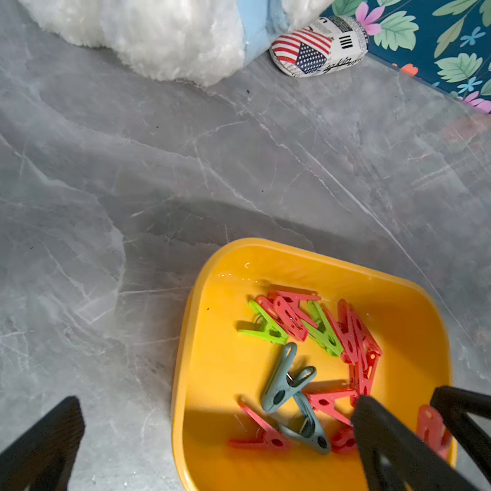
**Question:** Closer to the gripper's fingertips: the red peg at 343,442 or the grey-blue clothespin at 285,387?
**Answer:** The grey-blue clothespin.

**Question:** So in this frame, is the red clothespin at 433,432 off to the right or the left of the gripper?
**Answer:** Right.

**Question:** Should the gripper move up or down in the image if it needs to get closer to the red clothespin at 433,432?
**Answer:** Down.

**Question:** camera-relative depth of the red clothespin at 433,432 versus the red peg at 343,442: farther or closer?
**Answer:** Closer.

